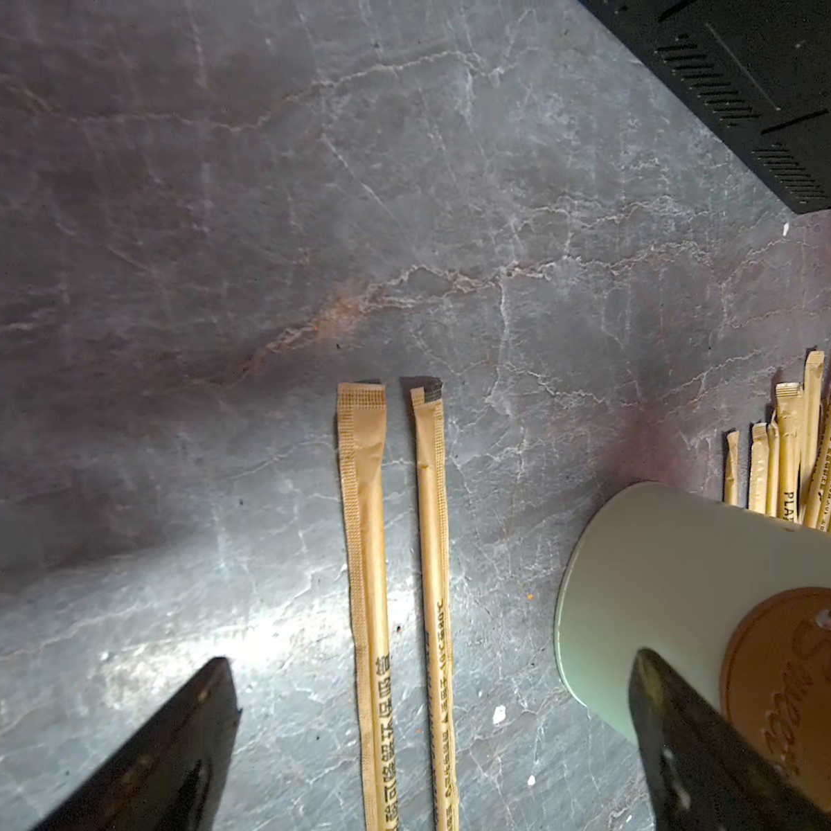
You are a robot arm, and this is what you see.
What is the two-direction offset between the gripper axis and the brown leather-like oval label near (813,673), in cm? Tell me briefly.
Go 10.6 cm right and 3.1 cm down.

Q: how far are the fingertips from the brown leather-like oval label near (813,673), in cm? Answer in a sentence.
The brown leather-like oval label near (813,673) sits 11.3 cm from the gripper's fingertips.

